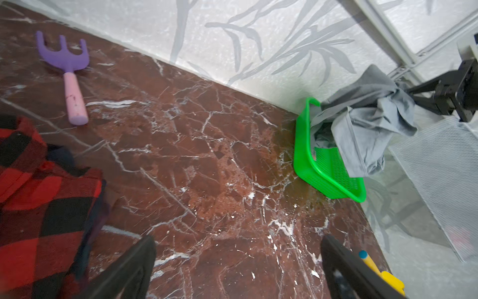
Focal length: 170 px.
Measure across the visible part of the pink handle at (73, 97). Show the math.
True size ≈ 10.5 cm
Endpoints: (69, 72), (79, 125)
Size in pixels = √((79 − 69)² + (125 − 72)²) = 54 px
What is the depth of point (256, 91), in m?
0.688
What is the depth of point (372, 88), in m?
0.382
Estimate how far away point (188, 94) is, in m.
0.485
